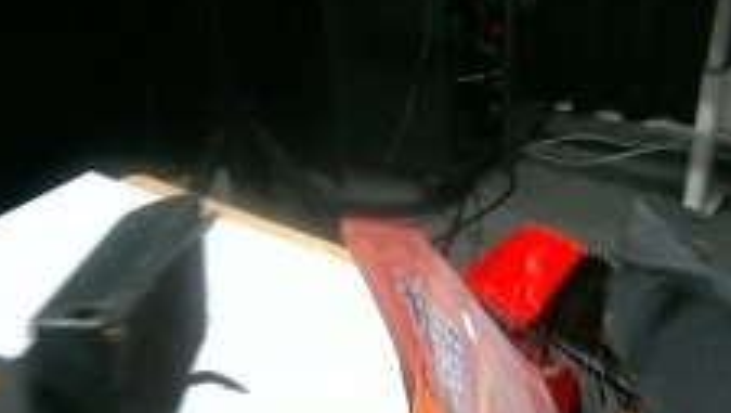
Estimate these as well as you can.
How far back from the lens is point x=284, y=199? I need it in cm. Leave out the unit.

193.5

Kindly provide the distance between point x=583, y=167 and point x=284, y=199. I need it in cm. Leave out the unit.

86.2

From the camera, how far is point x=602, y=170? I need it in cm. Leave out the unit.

203.2

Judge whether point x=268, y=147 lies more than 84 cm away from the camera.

Yes.

